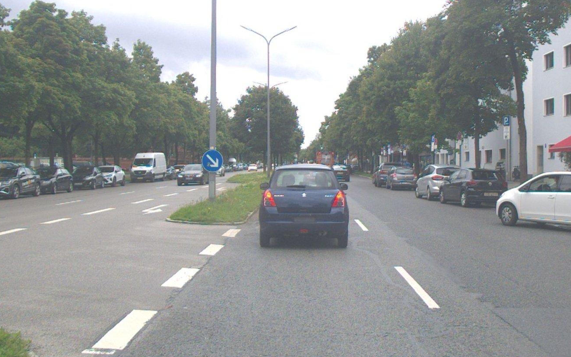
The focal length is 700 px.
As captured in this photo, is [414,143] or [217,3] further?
[414,143]

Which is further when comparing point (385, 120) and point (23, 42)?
point (385, 120)

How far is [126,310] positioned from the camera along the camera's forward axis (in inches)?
293

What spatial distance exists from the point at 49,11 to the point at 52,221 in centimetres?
2908

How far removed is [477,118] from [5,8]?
2395cm

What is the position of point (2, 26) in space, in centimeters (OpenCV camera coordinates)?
(-1404, -718, 3566)

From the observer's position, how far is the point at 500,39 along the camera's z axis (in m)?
26.4

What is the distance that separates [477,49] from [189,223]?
14.3 metres

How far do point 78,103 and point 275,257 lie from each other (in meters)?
36.4

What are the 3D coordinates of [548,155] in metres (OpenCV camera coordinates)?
(17.44, -1.43, 45.83)

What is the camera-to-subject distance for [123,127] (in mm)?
57598

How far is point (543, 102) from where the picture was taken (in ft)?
153

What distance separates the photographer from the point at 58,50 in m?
42.9

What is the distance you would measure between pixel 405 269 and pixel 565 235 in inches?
292

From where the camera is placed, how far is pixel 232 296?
8.30 m

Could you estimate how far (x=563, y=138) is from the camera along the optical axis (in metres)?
43.3

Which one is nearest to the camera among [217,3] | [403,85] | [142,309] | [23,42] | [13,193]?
[142,309]

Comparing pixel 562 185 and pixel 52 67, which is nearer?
pixel 562 185

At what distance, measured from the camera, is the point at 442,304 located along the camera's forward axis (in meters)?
7.80

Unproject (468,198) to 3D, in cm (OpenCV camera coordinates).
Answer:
(694, 71, 2635)

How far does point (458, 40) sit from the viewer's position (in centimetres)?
2679

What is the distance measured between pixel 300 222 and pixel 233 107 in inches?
2430

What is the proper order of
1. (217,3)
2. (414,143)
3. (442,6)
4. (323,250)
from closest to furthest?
(323,250) < (217,3) < (442,6) < (414,143)
